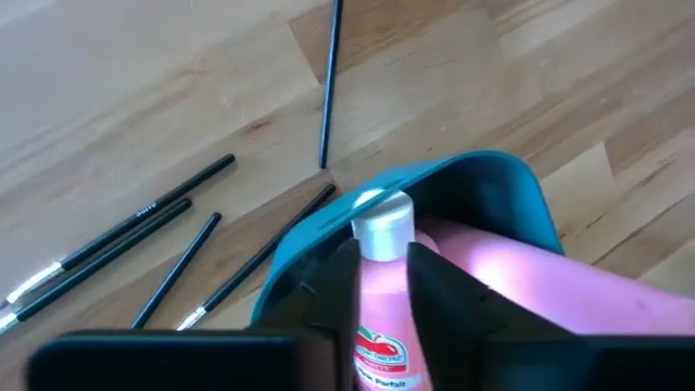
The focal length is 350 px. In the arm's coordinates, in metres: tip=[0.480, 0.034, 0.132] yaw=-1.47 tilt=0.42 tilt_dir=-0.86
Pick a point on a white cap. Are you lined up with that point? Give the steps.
White cap: at (384, 226)
Going straight down, the gripper lands at: (304, 210)
Error right in the image: about 0.008 m
Error up in the image: about 0.007 m (measured parallel to the ground, though from here the point appears below the landing spot)
Image right, in the arm's axes = (cos(yaw), sin(yaw)) = (cos(-1.47), sin(-1.47)) = (0.101, -0.995)
Image up, in the arm's axes = (-sin(yaw), cos(yaw)) = (0.995, 0.101)
Move = error right * image right + error up * image up = 0.008 * (0.101, -0.995) + 0.007 * (0.995, 0.101) = (0.008, -0.007) m
Target = tip + move = (0.480, 0.034) + (0.008, -0.007) = (0.488, 0.027) m
Length of the move = sqrt(0.008^2 + (-0.007)^2) = 0.011 m
Lined up (within 0.02 m)? 0.011 < 0.02, so yes
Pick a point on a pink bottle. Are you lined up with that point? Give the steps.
Pink bottle: at (536, 272)
Going straight down, the gripper lands at: (304, 210)
Error right in the image: about 0.056 m
Error up in the image: about -0.009 m
Image right, in the arm's axes = (cos(yaw), sin(yaw)) = (cos(-1.47), sin(-1.47)) = (0.101, -0.995)
Image up, in the arm's axes = (-sin(yaw), cos(yaw)) = (0.995, 0.101)
Move = error right * image right + error up * image up = 0.056 * (0.101, -0.995) + (-0.009) * (0.995, 0.101) = (-0.003, -0.057) m
Target = tip + move = (0.480, 0.034) + (-0.003, -0.057) = (0.477, -0.023) m
Length of the move = sqrt((-0.003)^2 + (-0.057)^2) = 0.057 m
Lined up (within 0.02 m)? 0.057 >= 0.02, so no
